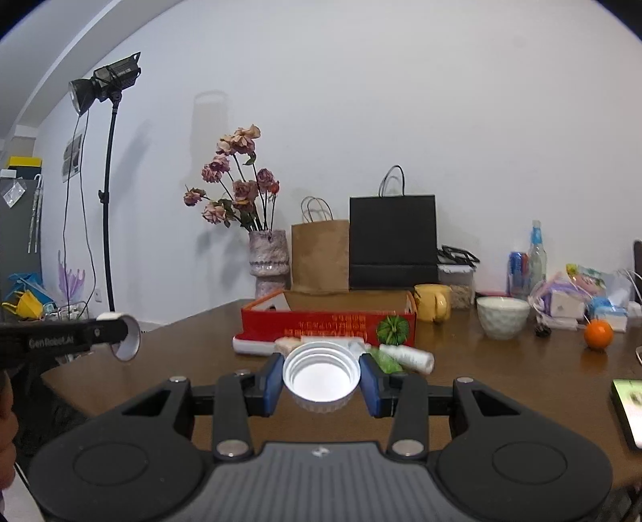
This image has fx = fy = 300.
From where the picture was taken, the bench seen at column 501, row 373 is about 38.0cm away.
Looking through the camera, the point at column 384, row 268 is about 83.7cm away.
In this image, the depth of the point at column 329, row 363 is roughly 13.9cm.
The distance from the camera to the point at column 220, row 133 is 106.0cm.
